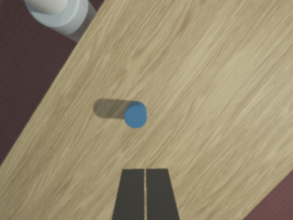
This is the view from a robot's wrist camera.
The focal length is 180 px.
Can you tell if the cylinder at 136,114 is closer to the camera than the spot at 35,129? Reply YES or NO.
YES.
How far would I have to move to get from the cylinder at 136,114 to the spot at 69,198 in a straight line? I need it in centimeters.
~25.6 cm
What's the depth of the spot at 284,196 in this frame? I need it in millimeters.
1141 mm.
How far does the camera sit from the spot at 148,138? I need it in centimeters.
The camera is 36.2 cm from the spot at 148,138.
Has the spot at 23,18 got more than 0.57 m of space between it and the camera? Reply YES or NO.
YES.
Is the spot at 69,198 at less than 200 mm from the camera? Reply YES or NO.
NO.
